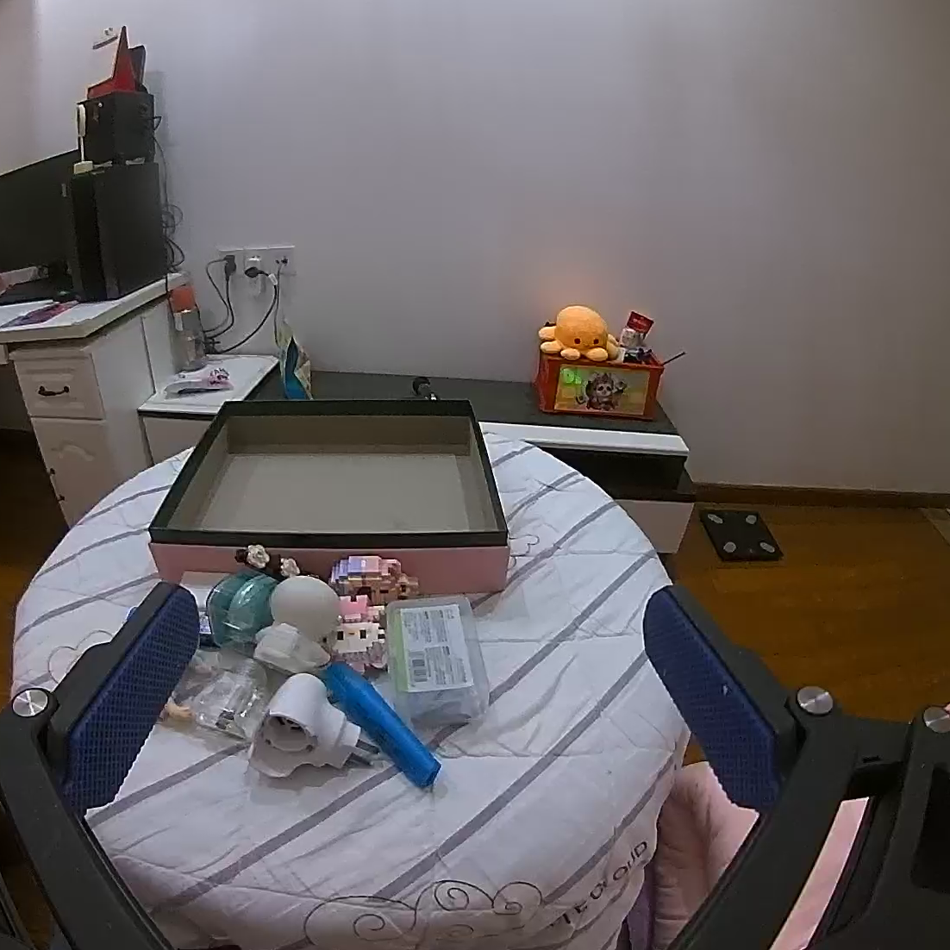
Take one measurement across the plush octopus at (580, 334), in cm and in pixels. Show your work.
Real size ≈ 13.9 cm
Edge pixels: (580, 360), (581, 306)
Apparent size = √((581 − 580)² + (360 − 306)²) = 54 px
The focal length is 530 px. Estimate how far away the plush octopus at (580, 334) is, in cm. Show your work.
Distance from the camera = focal length × real size / apparent size = 530 × 13.9 / 54 = 136.4 cm
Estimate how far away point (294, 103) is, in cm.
125.3
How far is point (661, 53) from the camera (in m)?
1.077
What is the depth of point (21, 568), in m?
1.295
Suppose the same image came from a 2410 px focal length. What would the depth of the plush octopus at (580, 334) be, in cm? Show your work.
Distance from the camera = focal length × real size / apparent size = 2410 × 13.9 / 54 = 620.4 cm
